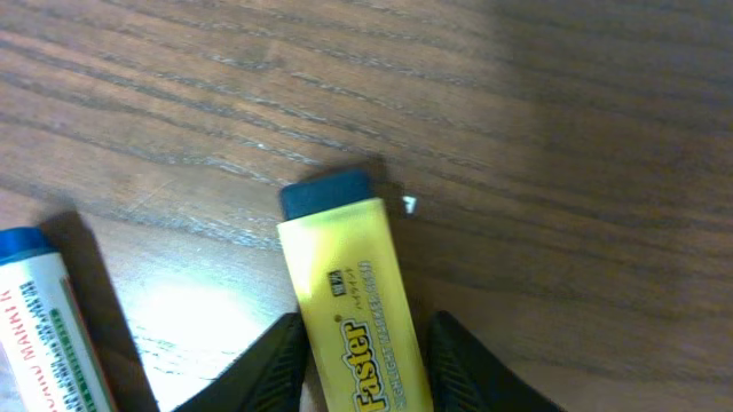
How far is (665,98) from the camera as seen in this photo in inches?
3.96

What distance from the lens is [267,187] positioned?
0.100 metres

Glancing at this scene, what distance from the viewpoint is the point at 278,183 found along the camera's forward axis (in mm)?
100

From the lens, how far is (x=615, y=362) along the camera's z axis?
9.9cm

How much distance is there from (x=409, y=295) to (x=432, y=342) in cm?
1.5

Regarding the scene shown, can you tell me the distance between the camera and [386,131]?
0.329 feet

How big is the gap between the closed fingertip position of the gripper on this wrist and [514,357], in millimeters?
42

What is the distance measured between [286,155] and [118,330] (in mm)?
66

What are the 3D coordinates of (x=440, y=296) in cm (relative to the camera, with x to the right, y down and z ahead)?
(2.1, 2.5, 10.0)

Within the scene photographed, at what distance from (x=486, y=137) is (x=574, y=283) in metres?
0.046

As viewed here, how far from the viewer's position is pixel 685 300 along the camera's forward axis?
100mm

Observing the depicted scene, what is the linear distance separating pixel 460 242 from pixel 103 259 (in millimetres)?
97

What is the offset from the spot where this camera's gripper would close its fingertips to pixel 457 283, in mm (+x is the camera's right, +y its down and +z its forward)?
(26, -14, 5)

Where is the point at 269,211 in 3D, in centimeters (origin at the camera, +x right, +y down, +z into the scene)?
(-2.5, 0.2, 10.0)

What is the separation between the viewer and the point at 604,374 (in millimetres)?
99

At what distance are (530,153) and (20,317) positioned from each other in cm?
13.2

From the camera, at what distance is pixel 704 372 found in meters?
0.099

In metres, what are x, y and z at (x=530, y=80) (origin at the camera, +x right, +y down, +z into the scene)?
(0.046, -0.034, 0.101)

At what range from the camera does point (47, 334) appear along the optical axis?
0.087 meters

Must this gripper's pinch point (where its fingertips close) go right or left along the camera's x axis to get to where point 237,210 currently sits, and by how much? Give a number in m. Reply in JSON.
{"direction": "left", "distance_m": 0.034}

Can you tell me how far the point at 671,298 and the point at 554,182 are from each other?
0.147 feet
